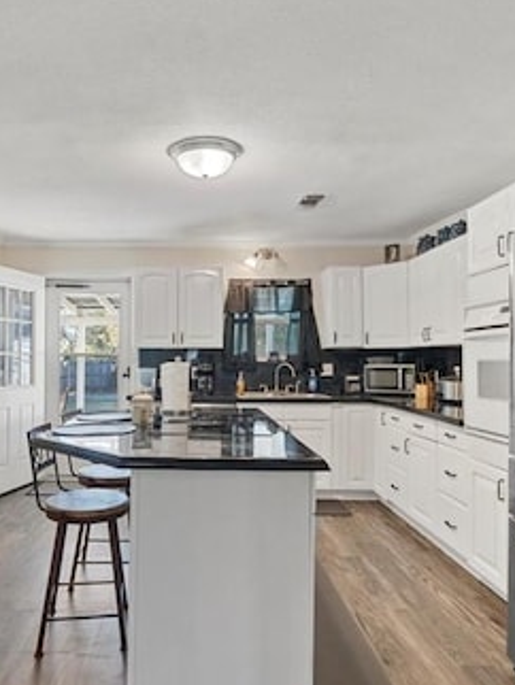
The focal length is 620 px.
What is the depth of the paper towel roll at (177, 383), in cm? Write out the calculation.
Opposite edges: (175, 360), (175, 413)
Actual size: about 29.4 cm
Apparent size = 413 - 360 = 53 px
Distance from the camera = focal length * actual size / apparent size = 620 * 29.4 / 53 = 343.9 cm
